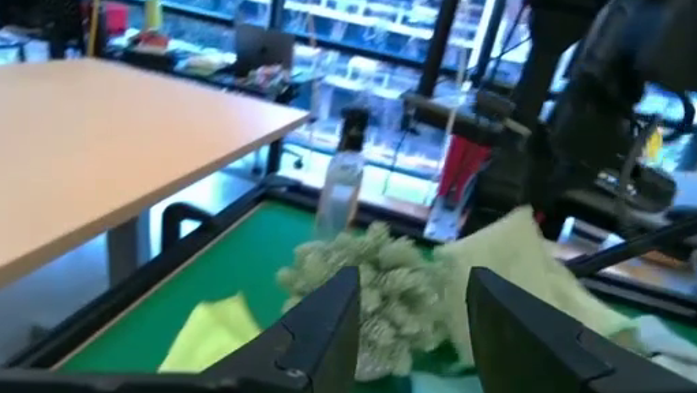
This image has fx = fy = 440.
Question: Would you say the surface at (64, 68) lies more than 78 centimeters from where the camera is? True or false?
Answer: True.

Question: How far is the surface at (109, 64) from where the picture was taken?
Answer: 136.2 centimeters.

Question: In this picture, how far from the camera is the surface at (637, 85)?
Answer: 34.4 centimeters.

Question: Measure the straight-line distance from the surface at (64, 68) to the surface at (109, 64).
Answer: 15.9 centimeters.

